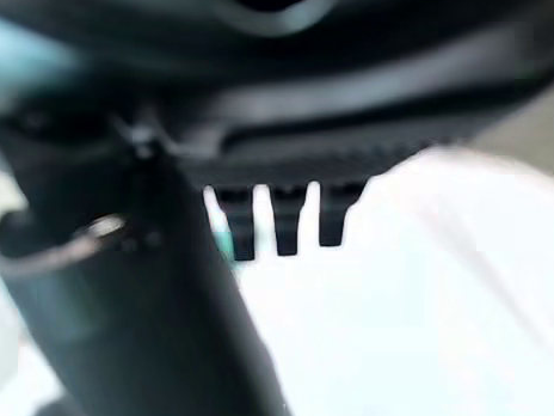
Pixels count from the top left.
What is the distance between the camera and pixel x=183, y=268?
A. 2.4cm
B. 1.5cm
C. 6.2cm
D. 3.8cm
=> C
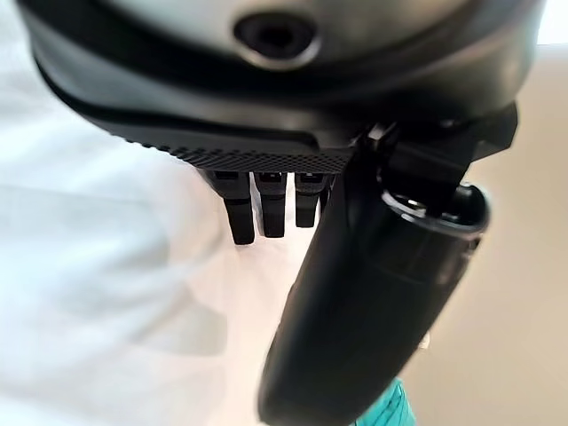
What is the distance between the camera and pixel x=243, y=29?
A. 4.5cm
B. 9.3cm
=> A
